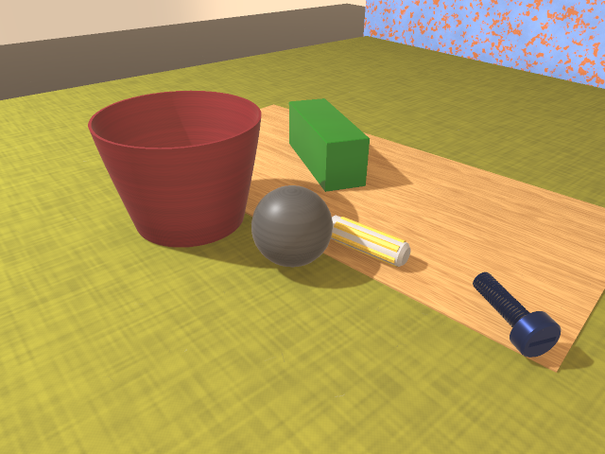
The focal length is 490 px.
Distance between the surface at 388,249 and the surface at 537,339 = 13.0 cm
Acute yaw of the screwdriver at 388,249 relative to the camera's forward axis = 53°
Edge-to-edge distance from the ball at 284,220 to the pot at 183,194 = 2.7 cm
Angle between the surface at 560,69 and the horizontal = 90°
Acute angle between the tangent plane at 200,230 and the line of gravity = 13°
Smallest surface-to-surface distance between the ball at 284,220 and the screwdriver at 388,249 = 1.1 cm
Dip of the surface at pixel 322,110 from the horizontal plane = 0°
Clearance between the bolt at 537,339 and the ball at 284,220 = 11.4 cm
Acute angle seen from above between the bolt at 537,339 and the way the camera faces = 18°
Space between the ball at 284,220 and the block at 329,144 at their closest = 9.3 cm
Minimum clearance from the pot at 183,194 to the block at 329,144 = 7.8 cm
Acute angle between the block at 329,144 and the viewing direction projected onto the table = 18°
